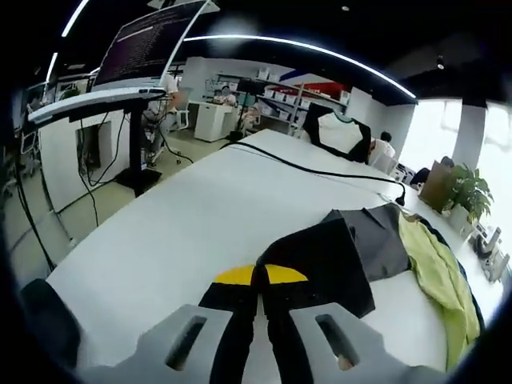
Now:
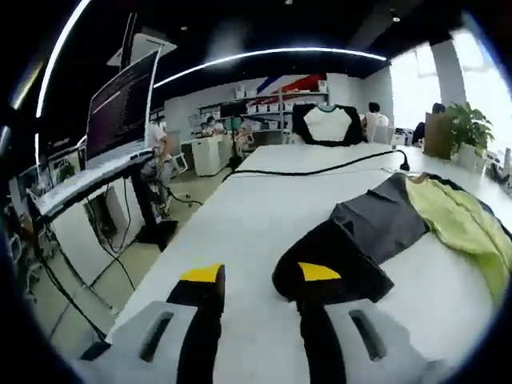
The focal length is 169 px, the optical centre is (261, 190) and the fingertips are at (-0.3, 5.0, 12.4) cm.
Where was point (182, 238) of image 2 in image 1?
[163, 190]
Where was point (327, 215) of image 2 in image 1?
[321, 217]
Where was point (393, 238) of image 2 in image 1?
[379, 262]
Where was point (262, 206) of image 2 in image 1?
[257, 184]
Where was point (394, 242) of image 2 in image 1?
[381, 266]
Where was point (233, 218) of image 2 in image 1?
[223, 186]
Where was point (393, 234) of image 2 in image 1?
[379, 258]
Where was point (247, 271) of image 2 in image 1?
[221, 244]
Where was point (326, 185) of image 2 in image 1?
[322, 187]
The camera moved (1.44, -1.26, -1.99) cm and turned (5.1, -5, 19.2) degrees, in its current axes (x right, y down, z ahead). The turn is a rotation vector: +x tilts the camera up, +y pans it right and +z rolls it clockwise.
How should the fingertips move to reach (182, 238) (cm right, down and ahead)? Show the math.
Match in image 1: (163, 190)
Lens distortion: too large to triangulate
Depth ≈ 20.6 cm
Right of the camera ≈ -10.8 cm
Down from the camera ≈ 6.7 cm
From the fingertips = (right, down, depth) − fingertips = (-10.8, 6.7, 20.6) − (-0.3, 5.0, 12.4) = (-10.5, 1.7, 8.2) cm
Would the fingertips close on that exact spot? no
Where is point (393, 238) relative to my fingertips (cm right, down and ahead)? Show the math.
Match in image 1: (379, 262)
Lens distortion: too large to triangulate
Depth ≈ 15.0 cm
Right of the camera ≈ 15.7 cm
Down from the camera ≈ 5.8 cm
From the fingertips = (right, down, depth) − fingertips = (15.7, 5.8, 15.0) − (-0.3, 5.0, 12.4) = (16.0, 0.8, 2.6) cm
Would the fingertips close on that exact spot? no
